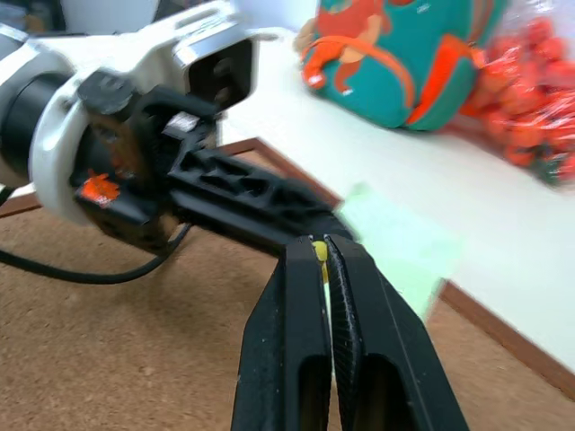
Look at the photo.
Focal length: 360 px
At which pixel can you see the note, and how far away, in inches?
column 394, row 246, 5.7in
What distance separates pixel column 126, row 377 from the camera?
6.8in
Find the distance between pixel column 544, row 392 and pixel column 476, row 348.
1.5in
